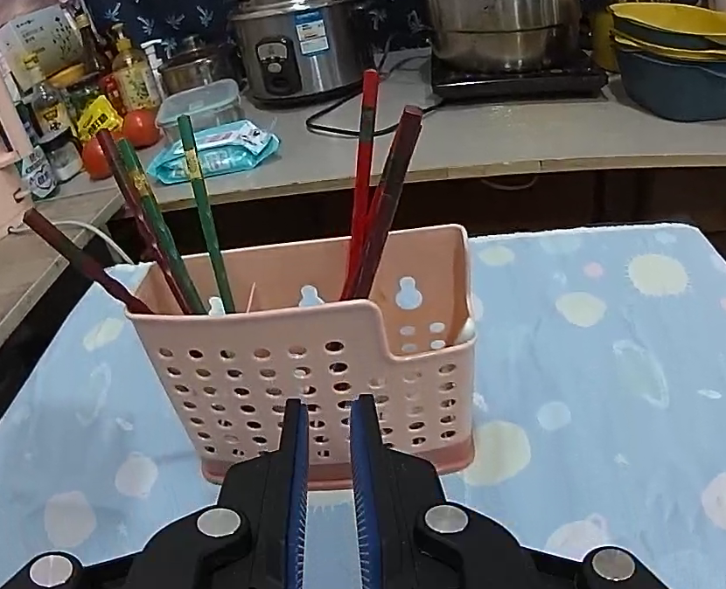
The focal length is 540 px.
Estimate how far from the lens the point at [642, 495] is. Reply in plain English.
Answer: Roughly 28.6 cm.
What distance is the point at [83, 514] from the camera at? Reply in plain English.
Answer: Roughly 32.8 cm.
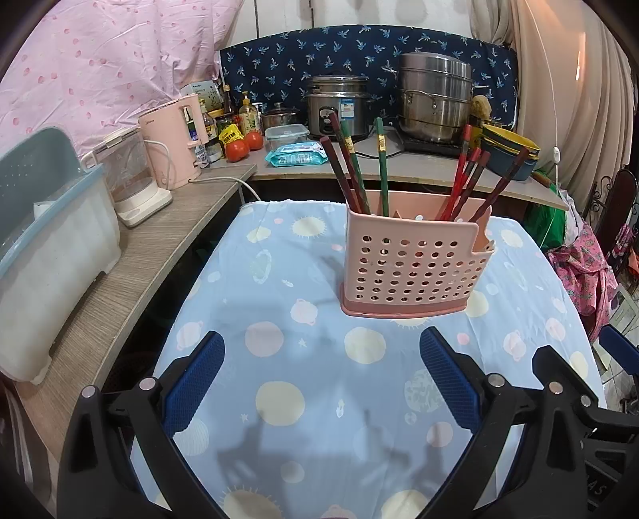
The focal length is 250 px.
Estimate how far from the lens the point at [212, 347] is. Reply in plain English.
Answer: Roughly 9.5 cm.
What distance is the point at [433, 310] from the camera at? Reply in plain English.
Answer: Roughly 29.7 cm.
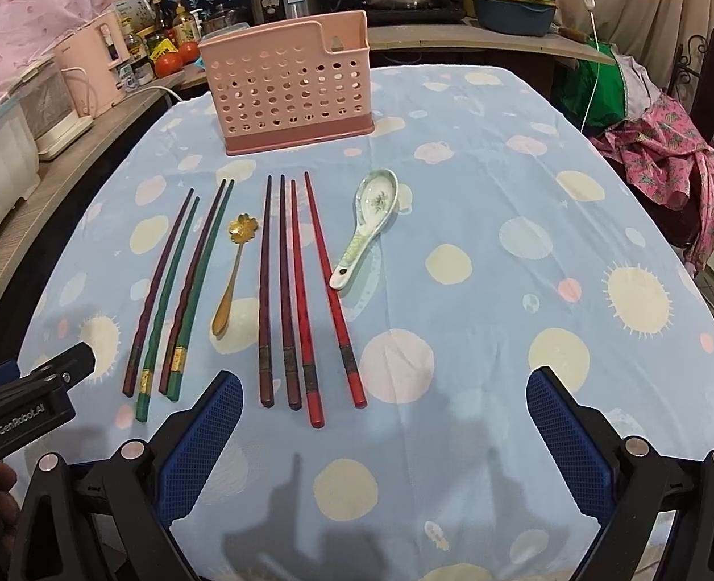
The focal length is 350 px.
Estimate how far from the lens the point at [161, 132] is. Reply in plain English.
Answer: Roughly 48.2 cm.
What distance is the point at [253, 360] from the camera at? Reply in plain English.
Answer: Roughly 22.3 cm.
